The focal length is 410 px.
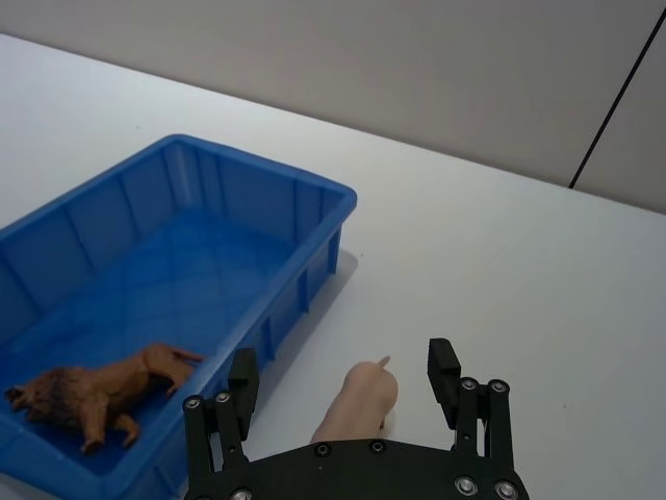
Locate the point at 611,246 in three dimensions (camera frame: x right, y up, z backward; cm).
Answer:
(26.9, 0.4, -39.0)

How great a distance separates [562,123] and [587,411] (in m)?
0.31

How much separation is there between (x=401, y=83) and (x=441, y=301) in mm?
287

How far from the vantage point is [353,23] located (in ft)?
1.54

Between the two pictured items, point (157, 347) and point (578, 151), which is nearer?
point (157, 347)

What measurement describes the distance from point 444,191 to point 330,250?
0.19 metres

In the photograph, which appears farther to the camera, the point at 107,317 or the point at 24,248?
the point at 107,317

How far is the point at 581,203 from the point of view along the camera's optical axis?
0.44 metres

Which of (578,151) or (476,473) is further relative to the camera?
(578,151)

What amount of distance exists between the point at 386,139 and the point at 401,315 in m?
0.28

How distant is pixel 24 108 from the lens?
20.67 inches

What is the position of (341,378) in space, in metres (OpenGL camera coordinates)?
(0.007, -0.085, -0.271)

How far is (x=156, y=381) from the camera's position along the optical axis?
0.800 ft

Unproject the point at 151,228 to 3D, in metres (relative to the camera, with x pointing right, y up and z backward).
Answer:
(-0.155, 0.019, -0.354)

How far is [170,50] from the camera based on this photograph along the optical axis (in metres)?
0.60

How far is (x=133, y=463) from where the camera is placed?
6.27 inches

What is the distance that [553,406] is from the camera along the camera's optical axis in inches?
10.42

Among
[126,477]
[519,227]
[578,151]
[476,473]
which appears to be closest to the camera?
[476,473]

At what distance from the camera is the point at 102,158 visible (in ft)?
1.48

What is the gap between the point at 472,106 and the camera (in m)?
0.47

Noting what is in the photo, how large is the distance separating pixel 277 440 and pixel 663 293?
342 mm

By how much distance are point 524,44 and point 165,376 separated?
1.443 ft

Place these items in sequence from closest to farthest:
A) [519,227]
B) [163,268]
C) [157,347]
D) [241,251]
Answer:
[157,347] → [163,268] → [241,251] → [519,227]
